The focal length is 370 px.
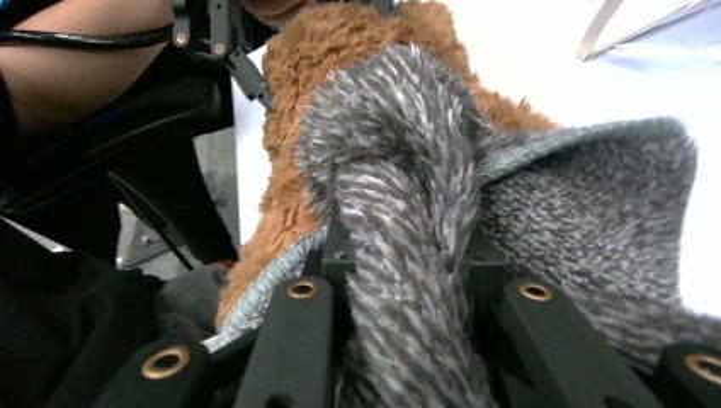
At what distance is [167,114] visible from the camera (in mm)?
389

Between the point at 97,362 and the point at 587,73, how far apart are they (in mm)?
397

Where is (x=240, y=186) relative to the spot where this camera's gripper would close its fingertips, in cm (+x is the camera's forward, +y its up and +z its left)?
(21.2, 2.5, 11.3)

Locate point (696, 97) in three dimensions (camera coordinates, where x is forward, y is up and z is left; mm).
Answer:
(231, 68, -212)

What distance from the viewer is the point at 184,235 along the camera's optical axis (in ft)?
1.715

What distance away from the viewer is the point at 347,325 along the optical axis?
7.4cm

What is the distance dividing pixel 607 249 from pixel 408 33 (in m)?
0.133

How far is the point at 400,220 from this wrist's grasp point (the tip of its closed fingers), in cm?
3.5

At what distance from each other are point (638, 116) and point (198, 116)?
387 millimetres

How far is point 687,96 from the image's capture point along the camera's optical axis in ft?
0.766

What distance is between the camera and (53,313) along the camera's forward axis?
0.870ft

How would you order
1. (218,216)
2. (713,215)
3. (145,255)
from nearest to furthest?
(713,215) → (218,216) → (145,255)

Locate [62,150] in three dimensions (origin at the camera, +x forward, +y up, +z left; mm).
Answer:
(392, 59, 319)

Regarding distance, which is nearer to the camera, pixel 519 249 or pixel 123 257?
pixel 519 249

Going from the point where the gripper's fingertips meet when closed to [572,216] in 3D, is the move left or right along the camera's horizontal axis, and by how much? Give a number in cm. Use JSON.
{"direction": "right", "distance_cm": 5.4}

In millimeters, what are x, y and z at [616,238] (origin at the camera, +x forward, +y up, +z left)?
(109, -10, -76)

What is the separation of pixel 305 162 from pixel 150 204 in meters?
0.450

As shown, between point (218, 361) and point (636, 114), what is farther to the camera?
point (636, 114)

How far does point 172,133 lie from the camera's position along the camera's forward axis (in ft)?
1.294

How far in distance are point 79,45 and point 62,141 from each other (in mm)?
148

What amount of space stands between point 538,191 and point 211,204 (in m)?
0.492

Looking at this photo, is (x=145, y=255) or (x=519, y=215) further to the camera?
(x=145, y=255)

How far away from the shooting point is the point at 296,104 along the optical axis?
17.8 cm

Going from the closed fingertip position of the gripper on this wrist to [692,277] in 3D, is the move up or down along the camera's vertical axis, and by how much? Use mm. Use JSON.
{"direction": "down", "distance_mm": 26}

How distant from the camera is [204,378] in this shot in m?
0.055

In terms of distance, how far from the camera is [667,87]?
0.243m

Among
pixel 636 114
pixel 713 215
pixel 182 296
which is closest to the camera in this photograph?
pixel 713 215
